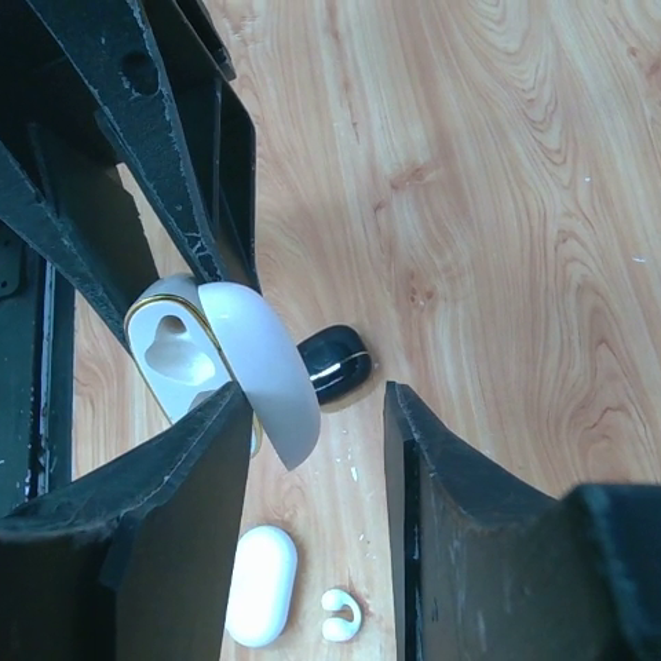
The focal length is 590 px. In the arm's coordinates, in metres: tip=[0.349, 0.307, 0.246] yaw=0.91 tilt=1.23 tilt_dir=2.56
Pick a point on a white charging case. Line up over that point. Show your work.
White charging case: at (208, 336)
Going straight down, the gripper lands at: (310, 398)
Error right in the picture ≈ -0.021 m
Error up in the picture ≈ 0.013 m
Picture right, in the arm's axes = (cos(yaw), sin(yaw)) = (cos(0.91), sin(0.91)) = (0.614, 0.790)
Picture up, in the arm's axes = (-sin(yaw), cos(yaw)) = (-0.790, 0.614)
Move = error right * picture right + error up * picture up = -0.021 * (0.614, 0.790) + 0.013 * (-0.790, 0.614) = (-0.023, -0.009) m
Goal = tip + move = (0.349, 0.307) + (-0.023, -0.009) = (0.326, 0.298) m
Distance to move = sqrt((-0.023)^2 + (-0.009)^2) = 0.025 m
Lined up before moving (within 0.02 m)? 0.025 >= 0.02, so no
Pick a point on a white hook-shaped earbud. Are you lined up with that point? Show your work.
White hook-shaped earbud: at (338, 630)
Going straight down, the gripper lands at: (310, 398)
Error right in the picture ≈ -0.050 m (measured parallel to the ground, though from here the point appears right of the landing spot)
Error up in the picture ≈ -0.082 m
Picture right, in the arm's axes = (cos(yaw), sin(yaw)) = (cos(0.91), sin(0.91)) = (0.614, 0.790)
Picture up, in the arm's axes = (-sin(yaw), cos(yaw)) = (-0.790, 0.614)
Move = error right * picture right + error up * picture up = -0.050 * (0.614, 0.790) + (-0.082) * (-0.790, 0.614) = (0.034, -0.090) m
Goal = tip + move = (0.349, 0.307) + (0.034, -0.090) = (0.383, 0.217) m
Distance to move = sqrt(0.034^2 + (-0.090)^2) = 0.096 m
Lined up (within 0.02 m)? 0.096 >= 0.02, so no
